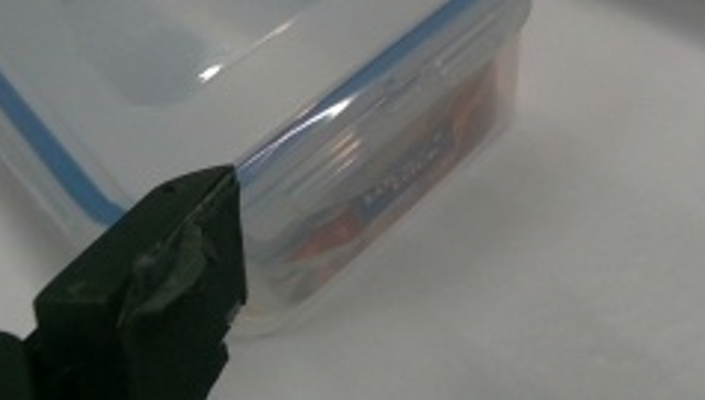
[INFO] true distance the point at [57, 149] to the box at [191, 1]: 4.5 cm
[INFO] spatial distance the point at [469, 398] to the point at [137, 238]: 11.0 cm
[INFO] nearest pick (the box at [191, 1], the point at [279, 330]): the box at [191, 1]
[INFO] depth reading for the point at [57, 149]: 13.7 cm
